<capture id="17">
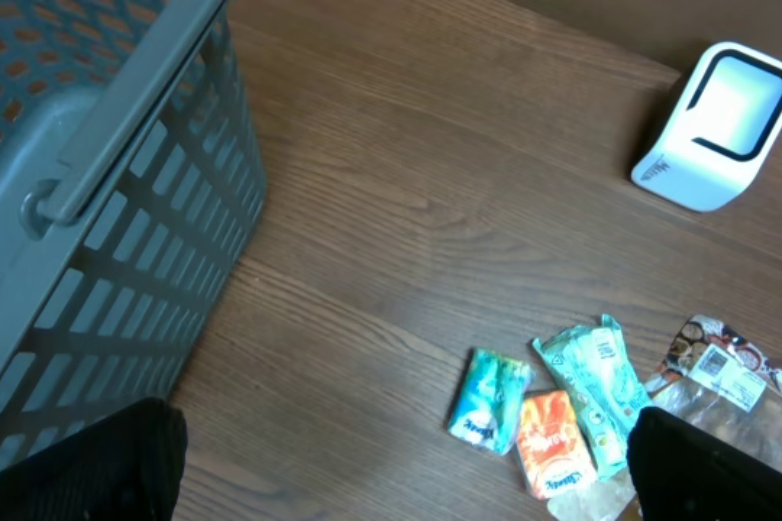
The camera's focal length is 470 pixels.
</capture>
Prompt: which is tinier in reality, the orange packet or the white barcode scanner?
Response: orange packet

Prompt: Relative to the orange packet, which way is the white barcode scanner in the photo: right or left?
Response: right

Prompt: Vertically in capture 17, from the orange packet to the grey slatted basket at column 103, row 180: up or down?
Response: up

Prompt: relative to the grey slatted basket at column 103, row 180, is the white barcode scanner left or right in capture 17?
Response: right

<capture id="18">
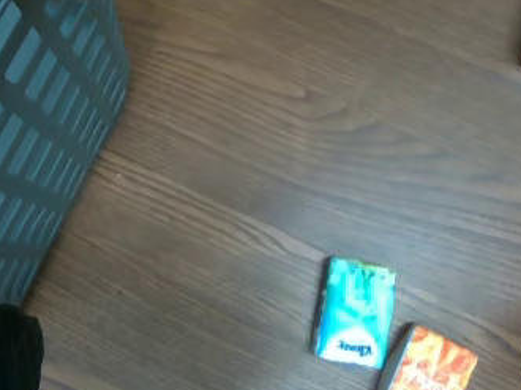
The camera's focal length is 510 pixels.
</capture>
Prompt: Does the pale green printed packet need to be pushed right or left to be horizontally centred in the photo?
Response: left

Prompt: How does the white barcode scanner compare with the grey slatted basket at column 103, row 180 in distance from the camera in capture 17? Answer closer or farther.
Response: farther

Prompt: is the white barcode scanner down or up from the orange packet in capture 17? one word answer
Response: up

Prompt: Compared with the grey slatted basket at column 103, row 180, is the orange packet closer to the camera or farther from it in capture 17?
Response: farther

